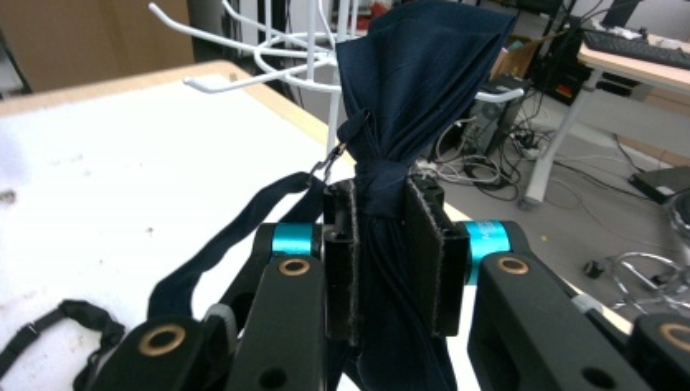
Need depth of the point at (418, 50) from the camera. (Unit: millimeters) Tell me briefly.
The distance from the camera to the point at (418, 50) is 99 millimeters.
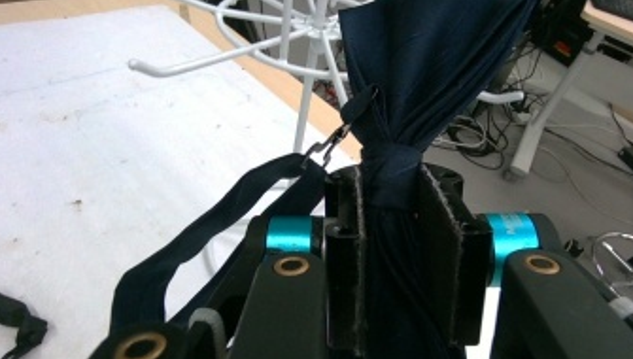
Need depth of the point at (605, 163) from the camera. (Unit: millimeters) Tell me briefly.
The distance from the camera to the point at (605, 163) is 1763 millimeters.
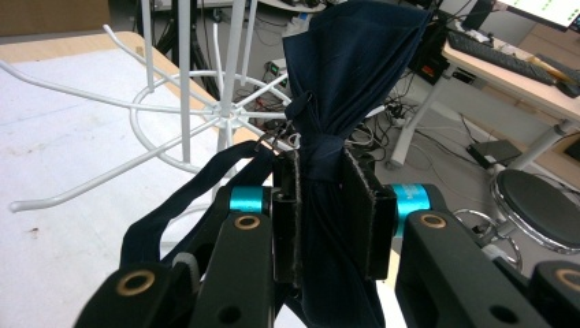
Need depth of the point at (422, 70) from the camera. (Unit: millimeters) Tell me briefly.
The distance from the camera to the point at (422, 70) is 2609 millimeters.
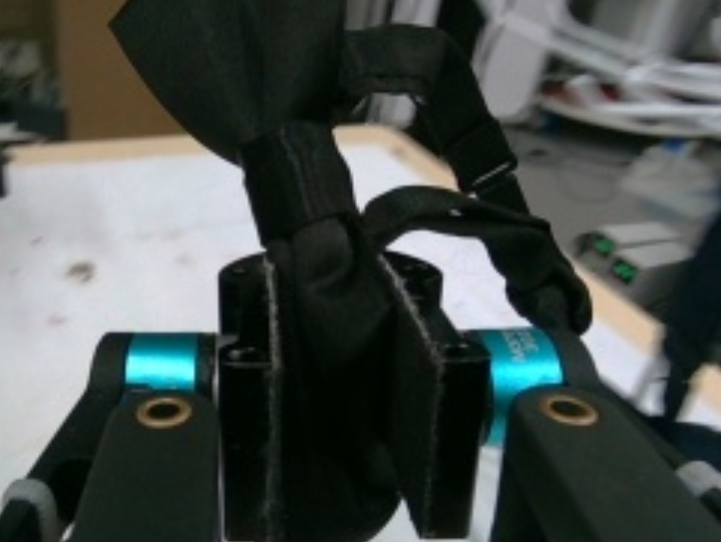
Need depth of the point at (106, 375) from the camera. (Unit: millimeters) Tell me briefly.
The distance from the camera to the point at (106, 375) is 79 millimeters.
